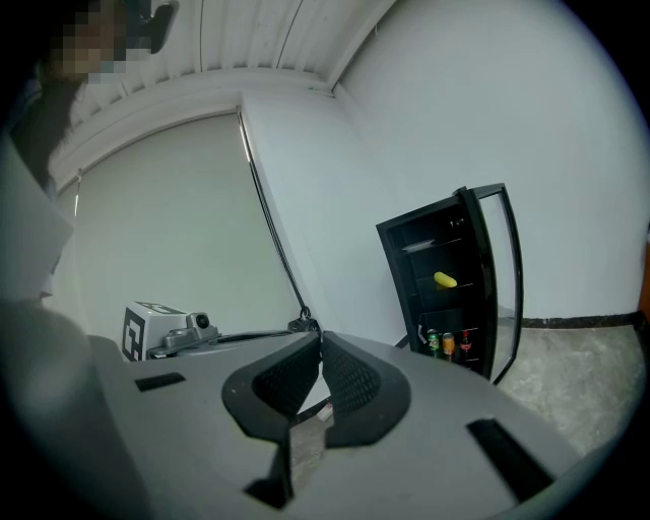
Operator: In this image, is pixel (257, 233) over 800 mm away from the camera?
Robot: yep
Operator: I want the one farther from the camera, pixel (254, 245) or pixel (434, 310).
Robot: pixel (254, 245)
Operator: What distance separates pixel (364, 152) from the camera (mm)? A rough figure will do. Digits only.
Robot: 1282
Operator: Estimate how far from the lens pixel (328, 261) is. Use mm. A rough figure will do. Digits only.
Robot: 982
Operator: What depth does the camera see pixel (365, 275) at (mm)? A rough figure will do. Digits only.
Robot: 1097
Operator: Depth estimate for pixel (300, 301), please. Use mm. A rough figure will do. Digits only.
Robot: 1054
